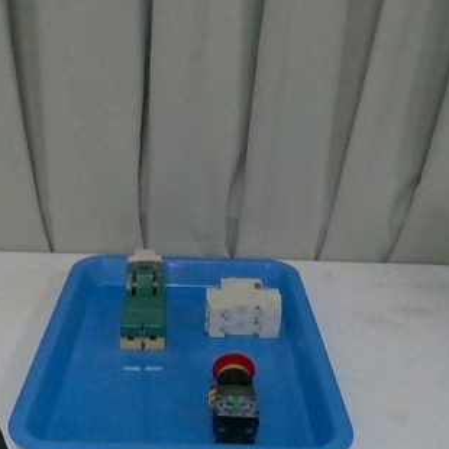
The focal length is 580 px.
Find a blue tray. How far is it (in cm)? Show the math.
Pixel: (96, 400)
Opposite edges: (35, 356), (329, 363)
Span in pixels = sqrt((329 - 35)^2 + (363 - 356)^2) = 294 px
Actual span ≈ 25.9 cm
Depth = focal length * actual span / span in pixels = 580 * 25.9 / 294 = 51.1 cm
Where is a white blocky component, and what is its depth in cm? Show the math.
Pixel: (244, 307)
Opposite edges: (207, 307), (281, 307)
Span in pixels = 281 - 207 = 74 px
Actual span ≈ 7.4 cm
Depth = focal length * actual span / span in pixels = 580 * 7.4 / 74 = 58.0 cm
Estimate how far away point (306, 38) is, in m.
0.585
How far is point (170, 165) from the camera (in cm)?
66.8
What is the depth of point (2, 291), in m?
0.671
